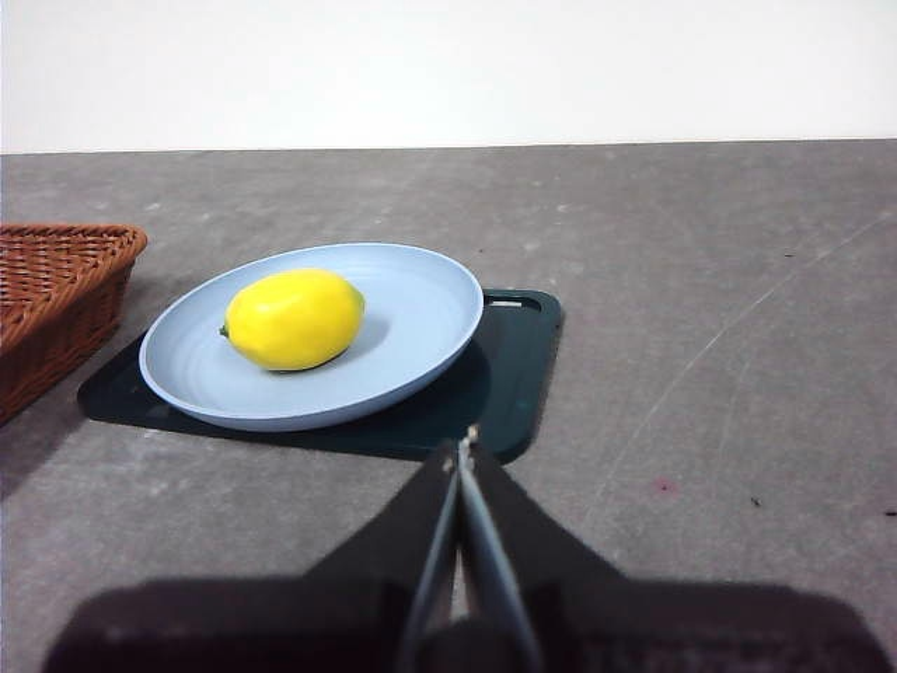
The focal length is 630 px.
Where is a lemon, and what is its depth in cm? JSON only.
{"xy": [295, 318], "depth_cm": 33.8}
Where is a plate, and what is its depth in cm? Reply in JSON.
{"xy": [422, 297], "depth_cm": 41.5}
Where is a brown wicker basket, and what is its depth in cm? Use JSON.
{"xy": [38, 262], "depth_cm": 45.6}
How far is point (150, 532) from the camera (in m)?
0.286
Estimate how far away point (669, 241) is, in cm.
49.0
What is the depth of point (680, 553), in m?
0.253
